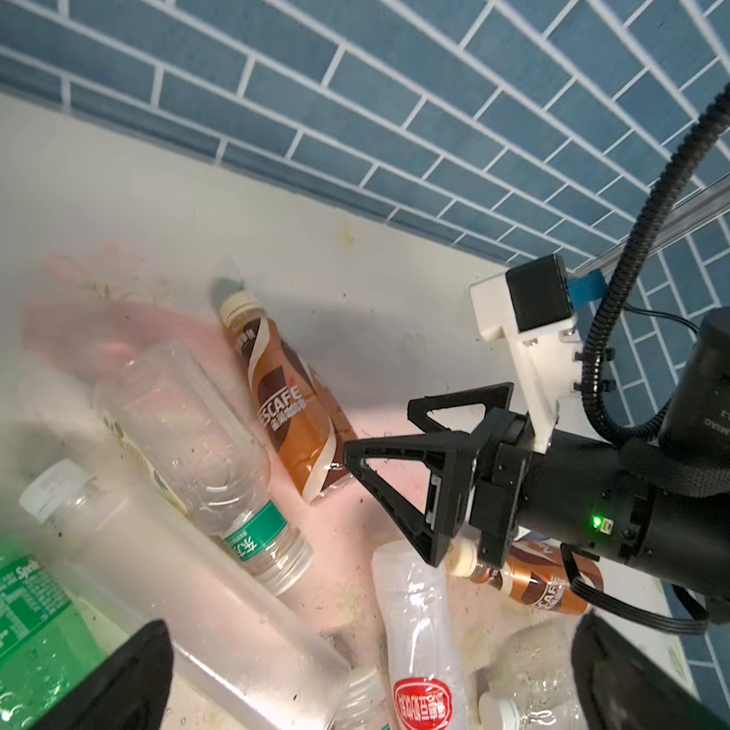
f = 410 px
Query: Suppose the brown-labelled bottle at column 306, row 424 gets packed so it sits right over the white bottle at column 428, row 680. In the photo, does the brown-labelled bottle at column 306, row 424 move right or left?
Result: Right
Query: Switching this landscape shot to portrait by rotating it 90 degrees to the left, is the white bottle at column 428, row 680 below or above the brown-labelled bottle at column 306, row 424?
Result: Above
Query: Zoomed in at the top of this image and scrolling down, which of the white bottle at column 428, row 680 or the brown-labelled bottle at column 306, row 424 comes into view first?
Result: The brown-labelled bottle
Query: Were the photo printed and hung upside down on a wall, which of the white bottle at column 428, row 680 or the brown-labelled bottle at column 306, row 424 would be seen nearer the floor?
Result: The brown-labelled bottle
